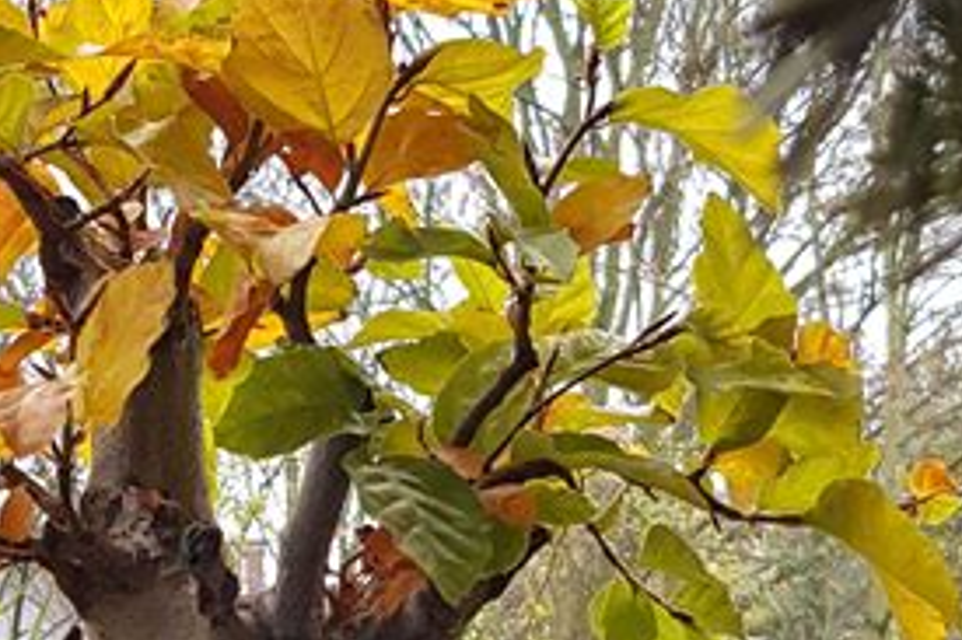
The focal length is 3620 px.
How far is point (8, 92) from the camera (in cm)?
84.1
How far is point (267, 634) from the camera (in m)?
0.883
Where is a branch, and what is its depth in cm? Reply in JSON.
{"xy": [162, 428], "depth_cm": 91.0}
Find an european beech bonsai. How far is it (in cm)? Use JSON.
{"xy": [110, 424], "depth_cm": 86.8}
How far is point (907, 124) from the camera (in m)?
0.752
